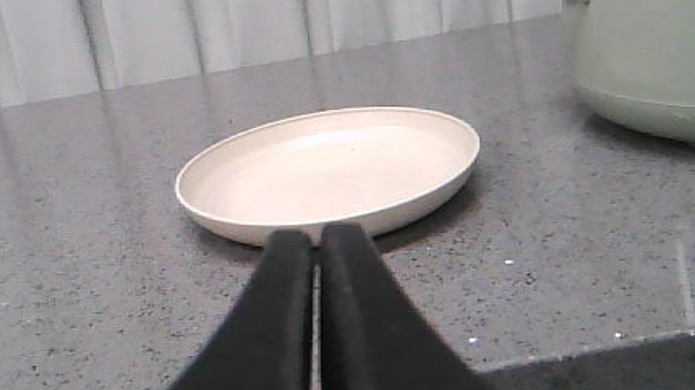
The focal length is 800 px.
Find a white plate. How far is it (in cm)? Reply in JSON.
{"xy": [379, 169], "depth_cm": 54.2}
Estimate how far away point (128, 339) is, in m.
0.398
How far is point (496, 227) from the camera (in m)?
0.449
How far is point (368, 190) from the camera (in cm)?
51.3
